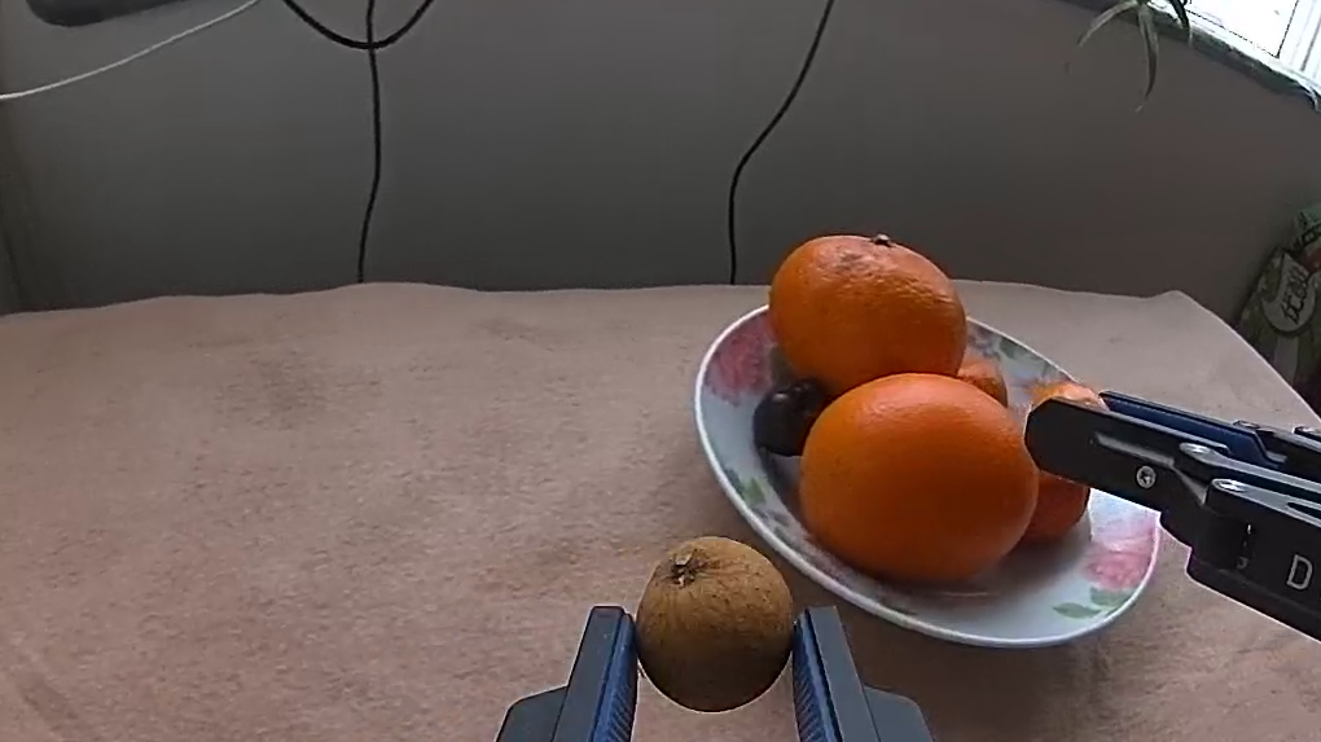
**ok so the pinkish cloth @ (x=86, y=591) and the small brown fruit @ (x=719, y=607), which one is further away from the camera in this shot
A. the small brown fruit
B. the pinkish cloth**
B

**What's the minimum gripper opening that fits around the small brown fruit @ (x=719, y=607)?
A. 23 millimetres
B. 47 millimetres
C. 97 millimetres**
A

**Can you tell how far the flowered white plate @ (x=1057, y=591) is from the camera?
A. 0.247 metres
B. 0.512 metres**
A

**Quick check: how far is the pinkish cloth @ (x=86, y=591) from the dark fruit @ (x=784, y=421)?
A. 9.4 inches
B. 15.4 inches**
A

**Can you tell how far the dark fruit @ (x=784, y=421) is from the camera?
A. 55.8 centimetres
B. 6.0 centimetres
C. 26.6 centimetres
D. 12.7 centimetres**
C

